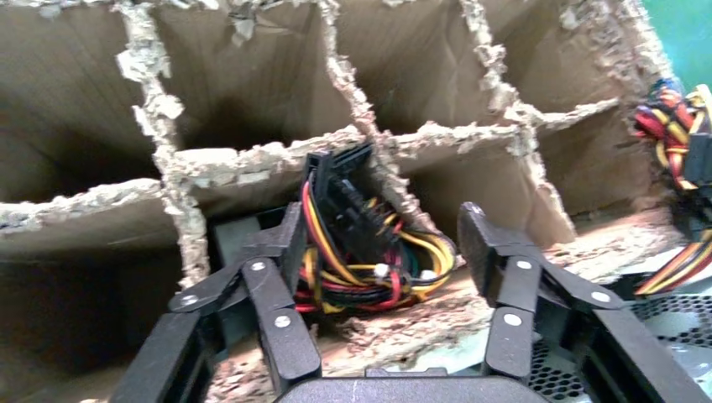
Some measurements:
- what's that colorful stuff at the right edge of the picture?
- a bundle of wires
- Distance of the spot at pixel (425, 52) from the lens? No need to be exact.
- ~26 cm
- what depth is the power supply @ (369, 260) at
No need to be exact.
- ~17 cm
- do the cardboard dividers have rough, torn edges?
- yes, their top edges are ragged and torn.
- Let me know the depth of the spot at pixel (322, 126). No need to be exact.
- ~22 cm
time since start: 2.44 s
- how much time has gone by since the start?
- 2.44 s have gone by since the start.
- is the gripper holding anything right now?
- no, its jaws are open and it doesn't seem to be holding anything.
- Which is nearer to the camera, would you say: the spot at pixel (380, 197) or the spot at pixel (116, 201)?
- the spot at pixel (116, 201)
